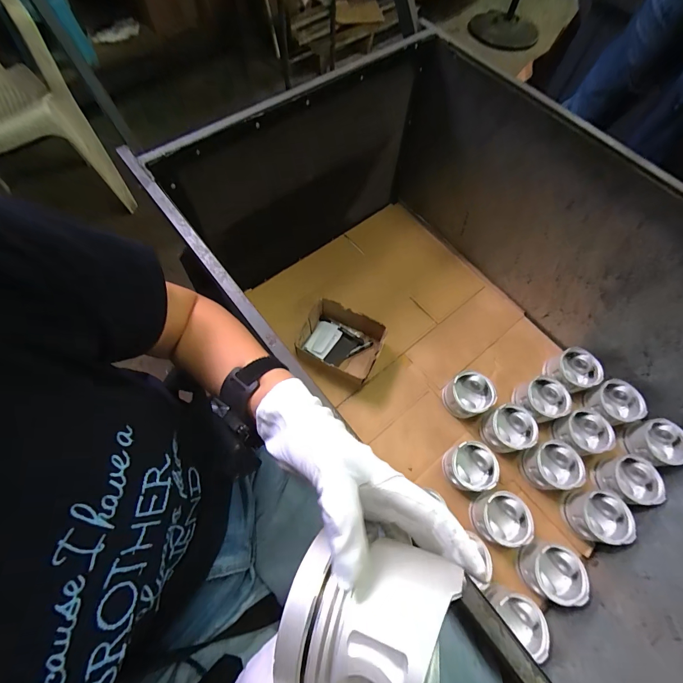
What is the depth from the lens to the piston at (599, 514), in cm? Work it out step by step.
Edge pixels: (564, 518), (634, 518)
Real size across the view ≈ 15.3 cm
Size in the image = 634 - 564 = 70 px
Focal length ≈ 340 px
Distance = focal length · real size / size in the image = 340 · 15.3 / 70 = 74.3 cm
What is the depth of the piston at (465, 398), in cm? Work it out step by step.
Edge pixels: (441, 395), (497, 395)
Real size across the view ≈ 14.0 cm
Size in the image = 497 - 441 = 56 px
Distance = focal length · real size / size in the image = 340 · 14.0 / 56 = 85.0 cm
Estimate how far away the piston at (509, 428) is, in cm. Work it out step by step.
Edge pixels: (479, 429), (538, 429)
Real size across the view ≈ 14.2 cm
Size in the image = 538 - 479 = 59 px
Distance = focal length · real size / size in the image = 340 · 14.2 / 59 = 81.8 cm
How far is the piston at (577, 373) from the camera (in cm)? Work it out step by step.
Edge pixels: (554, 356), (598, 385)
Real size across the view ≈ 13.6 cm
Size in the image = √((598 - 554)² + (385 - 356)²) = 53 px
Distance = focal length · real size / size in the image = 340 · 13.6 / 53 = 87.2 cm
